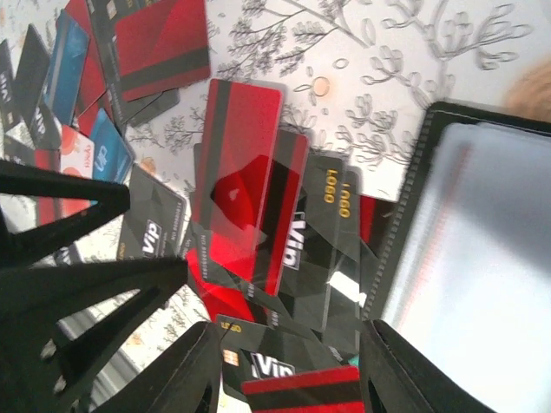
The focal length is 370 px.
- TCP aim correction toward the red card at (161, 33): left: 8.5 cm and up: 7.1 cm
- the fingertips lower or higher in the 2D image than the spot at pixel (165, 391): higher
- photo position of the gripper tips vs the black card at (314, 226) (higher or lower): lower
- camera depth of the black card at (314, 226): 18.0 cm
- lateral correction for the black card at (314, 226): right: 0.9 cm
